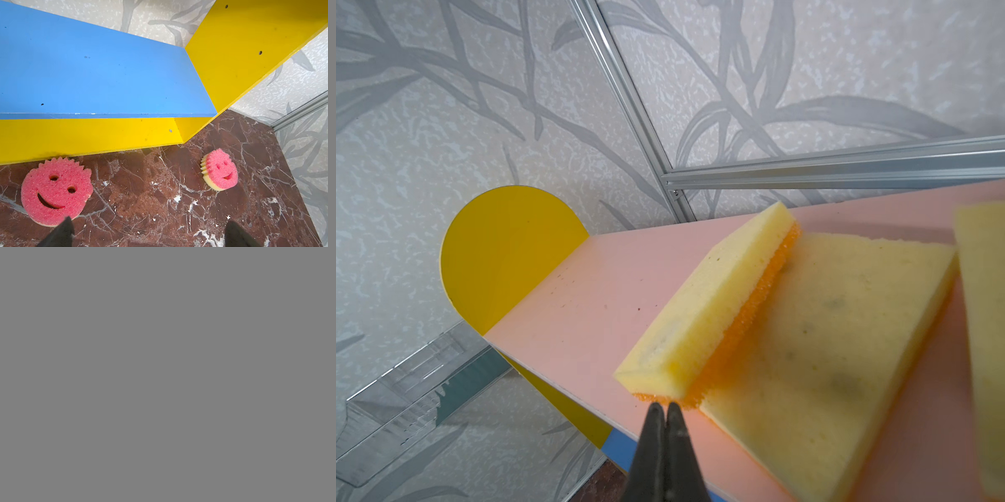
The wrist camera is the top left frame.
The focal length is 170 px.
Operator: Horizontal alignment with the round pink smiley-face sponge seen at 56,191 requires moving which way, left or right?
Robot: Left
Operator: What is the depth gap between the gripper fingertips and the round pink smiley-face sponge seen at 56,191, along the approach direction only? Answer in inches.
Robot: 5.8 inches
